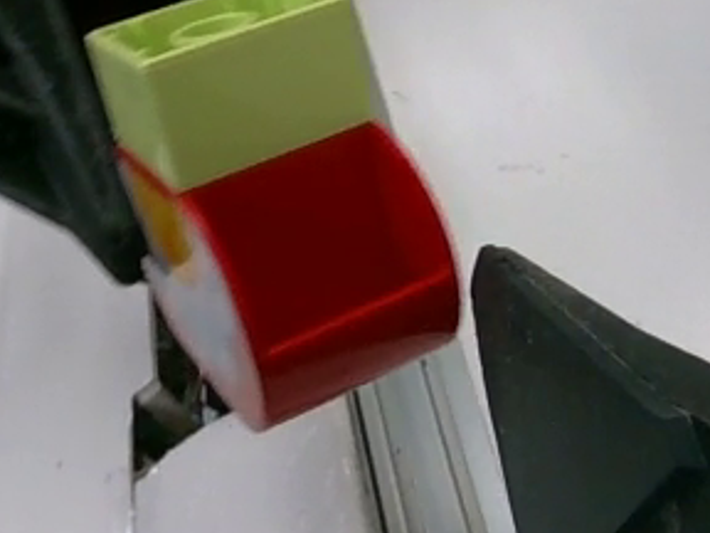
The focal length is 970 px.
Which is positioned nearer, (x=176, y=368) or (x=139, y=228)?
(x=139, y=228)

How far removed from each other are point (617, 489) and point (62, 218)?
0.126 metres

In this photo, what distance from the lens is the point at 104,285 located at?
0.699m

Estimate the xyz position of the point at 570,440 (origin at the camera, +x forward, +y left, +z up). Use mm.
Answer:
(109, -23, -18)

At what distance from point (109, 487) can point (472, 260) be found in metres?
0.258

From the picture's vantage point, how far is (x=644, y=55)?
557 mm

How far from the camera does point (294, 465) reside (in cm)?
52.5

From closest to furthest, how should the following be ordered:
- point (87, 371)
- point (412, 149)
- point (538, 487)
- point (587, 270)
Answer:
point (538, 487) → point (587, 270) → point (412, 149) → point (87, 371)

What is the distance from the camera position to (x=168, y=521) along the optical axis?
55.3 cm

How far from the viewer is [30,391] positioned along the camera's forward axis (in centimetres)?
68.0

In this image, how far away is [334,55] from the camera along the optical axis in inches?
5.13

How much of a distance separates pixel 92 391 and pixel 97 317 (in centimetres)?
6.1

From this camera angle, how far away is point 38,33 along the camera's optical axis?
171 millimetres

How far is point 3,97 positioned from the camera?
196 mm

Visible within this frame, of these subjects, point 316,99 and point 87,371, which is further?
point 87,371

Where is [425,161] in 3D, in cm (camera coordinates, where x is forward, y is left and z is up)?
(60.4, -4.3, 6.5)

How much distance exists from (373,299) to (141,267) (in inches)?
2.06

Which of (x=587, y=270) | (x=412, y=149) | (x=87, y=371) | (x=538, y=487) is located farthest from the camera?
(x=87, y=371)

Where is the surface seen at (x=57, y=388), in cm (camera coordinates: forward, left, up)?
(66.6, 20.5, -8.4)

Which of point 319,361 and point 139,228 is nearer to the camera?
point 319,361

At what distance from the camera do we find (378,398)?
53.9 cm

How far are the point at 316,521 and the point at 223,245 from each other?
0.393 metres

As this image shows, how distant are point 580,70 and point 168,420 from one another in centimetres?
32.4
